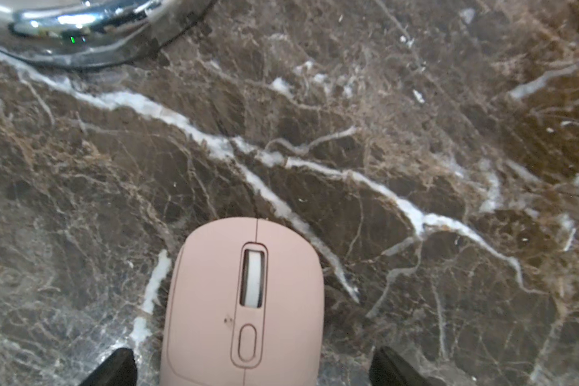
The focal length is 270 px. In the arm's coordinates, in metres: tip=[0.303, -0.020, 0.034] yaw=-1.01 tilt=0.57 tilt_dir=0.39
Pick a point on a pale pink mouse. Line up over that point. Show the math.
Pale pink mouse: at (245, 324)
Where the gripper would land: (251, 363)
Offset right in the picture ≈ -0.002 m
Offset up in the picture ≈ 0.013 m
Picture right, in the arm's axes = (cos(yaw), sin(yaw)) = (cos(-1.01), sin(-1.01)) = (0.532, -0.847)
Picture up, in the arm's axes = (-sin(yaw), cos(yaw)) = (0.847, 0.532)
Move = offset right × picture right + offset up × picture up = -0.002 × (0.532, -0.847) + 0.013 × (0.847, 0.532) = (0.010, 0.009) m
Goal = tip + move = (0.303, -0.020) + (0.010, 0.009) = (0.313, -0.011) m
Length of the move = √(0.010² + 0.009²) = 0.013 m
Lined up before moving (within 0.02 m)? 0.013 < 0.02, so yes
